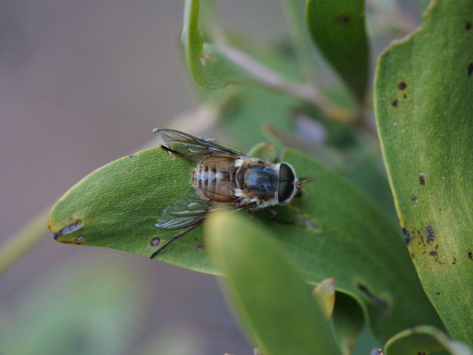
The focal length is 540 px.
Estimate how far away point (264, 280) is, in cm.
3.4
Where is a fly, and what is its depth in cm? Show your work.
Location: (223, 183)
Opposite edges: (162, 211), (308, 179)
Apparent size = √((308 − 162)² + (211 − 179)²) = 149 px
Physical size ≈ 1.6 cm
Depth = focal length × physical size ÷ apparent size = 540 × 1.6 ÷ 149 = 5.8 cm
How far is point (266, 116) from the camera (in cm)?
7.7
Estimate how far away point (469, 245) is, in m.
0.043
